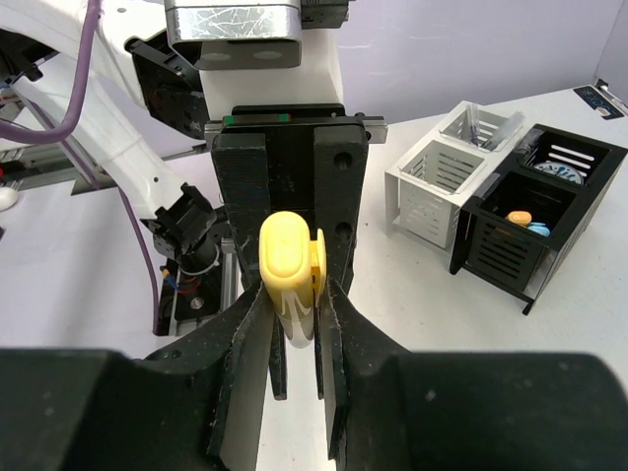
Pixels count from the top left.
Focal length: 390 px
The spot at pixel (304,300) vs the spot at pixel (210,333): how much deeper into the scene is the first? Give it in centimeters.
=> about 3.2 cm
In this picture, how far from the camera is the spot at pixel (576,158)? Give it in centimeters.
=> about 48.6 cm
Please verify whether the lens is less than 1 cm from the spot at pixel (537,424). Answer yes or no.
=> no
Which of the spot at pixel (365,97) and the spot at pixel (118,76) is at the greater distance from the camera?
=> the spot at pixel (365,97)
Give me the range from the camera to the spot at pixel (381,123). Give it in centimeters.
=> about 17.2 cm
